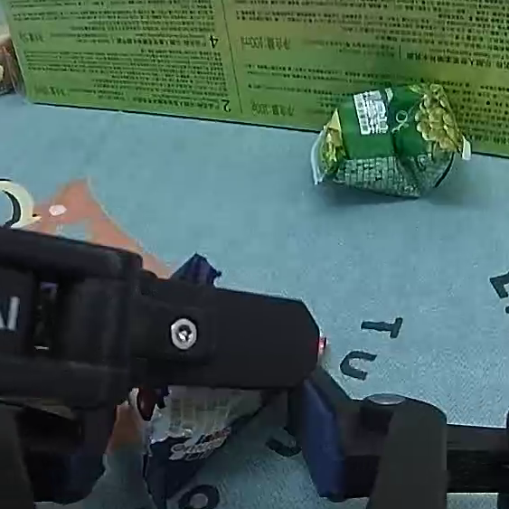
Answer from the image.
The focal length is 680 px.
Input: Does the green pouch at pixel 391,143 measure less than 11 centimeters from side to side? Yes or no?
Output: Yes
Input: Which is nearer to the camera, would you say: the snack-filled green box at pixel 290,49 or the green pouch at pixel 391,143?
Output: The green pouch
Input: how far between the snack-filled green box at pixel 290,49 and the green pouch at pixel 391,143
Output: Around 6.6 centimeters
